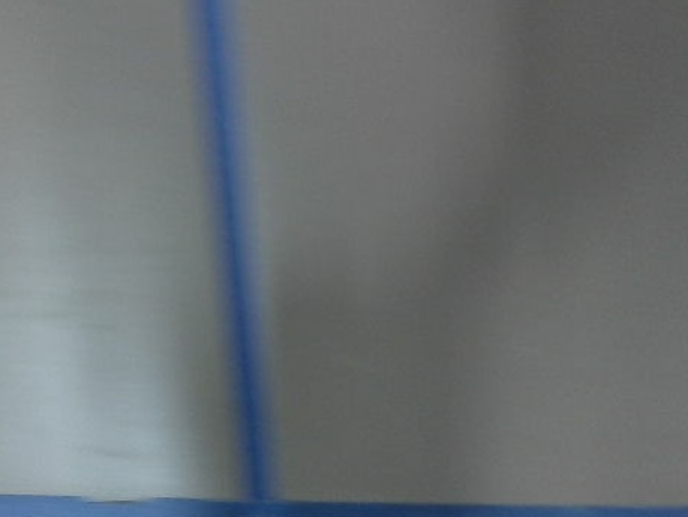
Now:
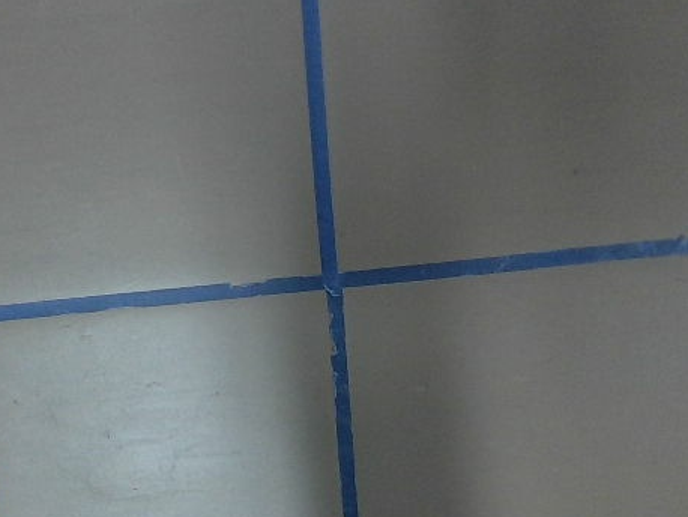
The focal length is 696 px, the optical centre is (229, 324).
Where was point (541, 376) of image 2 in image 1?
out of view
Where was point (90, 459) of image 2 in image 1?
out of view
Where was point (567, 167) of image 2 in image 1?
out of view
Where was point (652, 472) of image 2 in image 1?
out of view
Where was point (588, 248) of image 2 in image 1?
out of view
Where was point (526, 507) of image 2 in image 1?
out of view
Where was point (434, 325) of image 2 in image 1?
out of view
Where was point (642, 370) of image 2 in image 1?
out of view
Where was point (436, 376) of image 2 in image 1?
out of view
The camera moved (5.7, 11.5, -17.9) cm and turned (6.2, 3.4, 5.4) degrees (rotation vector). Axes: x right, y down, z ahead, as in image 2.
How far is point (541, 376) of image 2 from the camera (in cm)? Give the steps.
Match in image 1: out of view, so can't triangulate
Estimated depth ≈ 43.6 cm
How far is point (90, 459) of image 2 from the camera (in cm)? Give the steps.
Match in image 1: out of view, so can't triangulate
Estimated depth ≈ 45.5 cm
